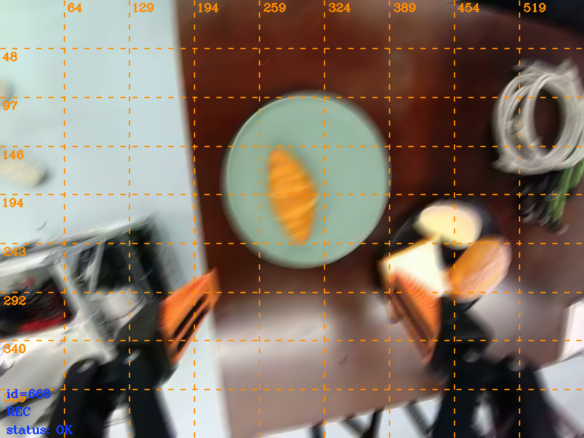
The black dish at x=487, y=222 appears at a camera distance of 401 millimetres.
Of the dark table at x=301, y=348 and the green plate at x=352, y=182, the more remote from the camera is the dark table.
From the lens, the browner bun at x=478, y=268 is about 355 millimetres away.
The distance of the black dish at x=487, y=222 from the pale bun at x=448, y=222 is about 141 millimetres.
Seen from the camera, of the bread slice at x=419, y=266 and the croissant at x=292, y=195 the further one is the bread slice.
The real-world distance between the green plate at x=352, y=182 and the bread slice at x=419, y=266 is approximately 185 millimetres.
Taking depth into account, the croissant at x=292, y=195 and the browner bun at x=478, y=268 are 345 millimetres apart.
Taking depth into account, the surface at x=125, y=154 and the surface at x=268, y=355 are 995 millimetres apart.
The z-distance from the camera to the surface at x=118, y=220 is 985 millimetres.
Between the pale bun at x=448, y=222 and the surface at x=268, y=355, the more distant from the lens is the surface at x=268, y=355.
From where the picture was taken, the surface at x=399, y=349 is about 438 millimetres away.
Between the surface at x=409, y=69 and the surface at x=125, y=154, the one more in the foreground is the surface at x=409, y=69.
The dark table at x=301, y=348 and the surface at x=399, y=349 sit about 214 millimetres from each other.
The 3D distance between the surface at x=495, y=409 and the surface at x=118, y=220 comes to 1246 millimetres.
